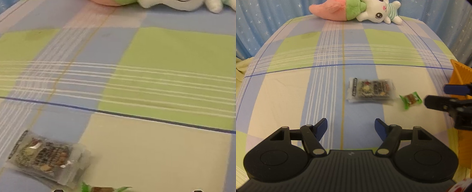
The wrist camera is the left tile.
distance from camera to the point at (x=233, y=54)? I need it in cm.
31.6
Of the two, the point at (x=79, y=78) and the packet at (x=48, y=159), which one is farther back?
point at (x=79, y=78)
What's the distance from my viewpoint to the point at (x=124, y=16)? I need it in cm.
44.9
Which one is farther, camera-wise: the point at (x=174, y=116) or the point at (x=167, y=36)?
point at (x=167, y=36)
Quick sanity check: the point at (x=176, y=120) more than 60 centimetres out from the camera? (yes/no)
No.
